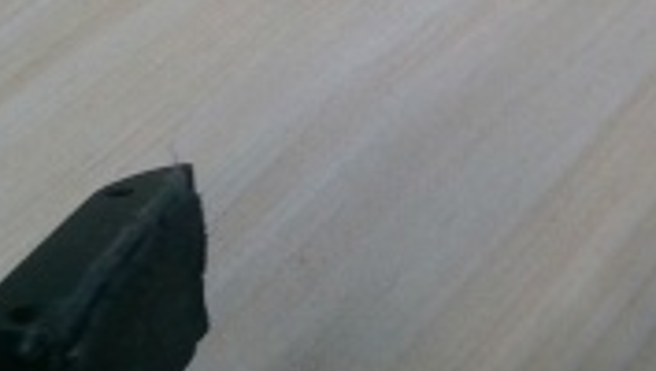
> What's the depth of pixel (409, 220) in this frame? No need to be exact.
14 centimetres
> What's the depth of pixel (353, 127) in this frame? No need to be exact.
15 centimetres
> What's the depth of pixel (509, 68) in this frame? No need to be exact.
15 centimetres
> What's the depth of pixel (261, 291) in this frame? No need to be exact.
13 centimetres
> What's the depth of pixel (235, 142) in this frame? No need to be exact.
15 centimetres
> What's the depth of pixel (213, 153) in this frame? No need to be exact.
14 centimetres
